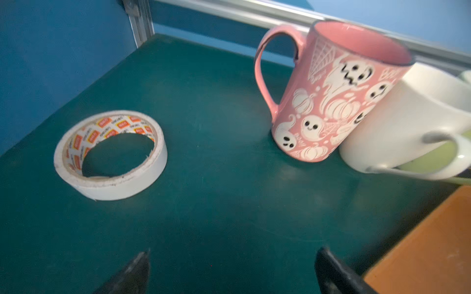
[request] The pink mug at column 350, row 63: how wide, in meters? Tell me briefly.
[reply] The pink mug at column 350, row 63 measures 0.114 meters across.
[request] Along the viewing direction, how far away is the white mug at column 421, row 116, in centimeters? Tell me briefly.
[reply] The white mug at column 421, row 116 sits 13.9 centimeters from the camera.
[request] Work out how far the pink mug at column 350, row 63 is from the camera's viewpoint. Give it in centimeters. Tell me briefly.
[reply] The distance from the camera to the pink mug at column 350, row 63 is 12.1 centimeters.
